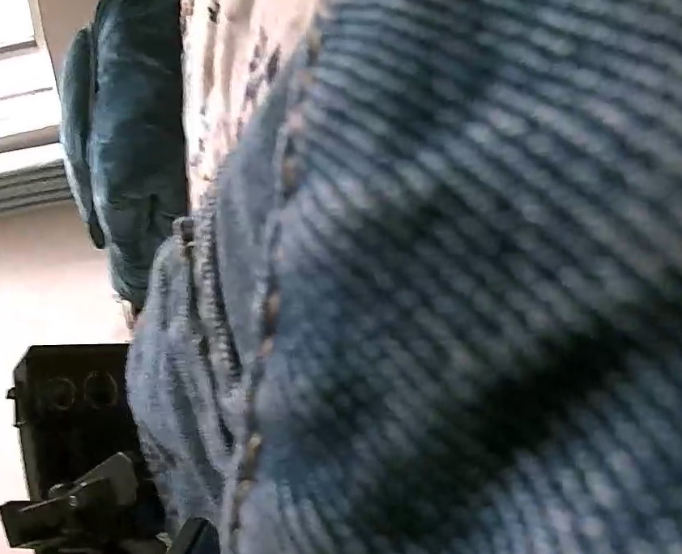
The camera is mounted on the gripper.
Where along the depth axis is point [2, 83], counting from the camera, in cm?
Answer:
That's 166.7 cm.
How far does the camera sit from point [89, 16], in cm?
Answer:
139.5 cm from the camera.
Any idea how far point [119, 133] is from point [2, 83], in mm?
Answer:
I get 1428 mm.
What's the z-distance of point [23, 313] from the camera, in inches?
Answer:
Somewhere near 84.4 in.
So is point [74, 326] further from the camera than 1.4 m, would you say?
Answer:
yep
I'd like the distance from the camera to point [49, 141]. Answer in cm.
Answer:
I'd say 199.0 cm.
